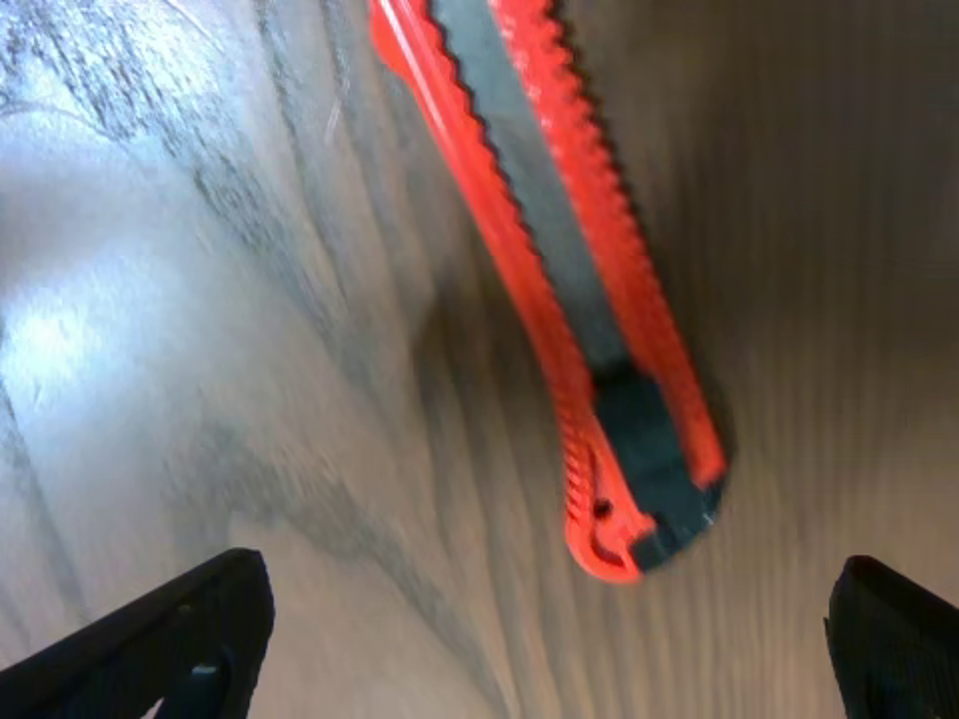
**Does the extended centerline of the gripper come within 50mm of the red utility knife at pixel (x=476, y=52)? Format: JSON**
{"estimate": false}

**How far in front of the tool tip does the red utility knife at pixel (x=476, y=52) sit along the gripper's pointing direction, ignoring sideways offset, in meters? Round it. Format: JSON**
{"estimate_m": 0.04}

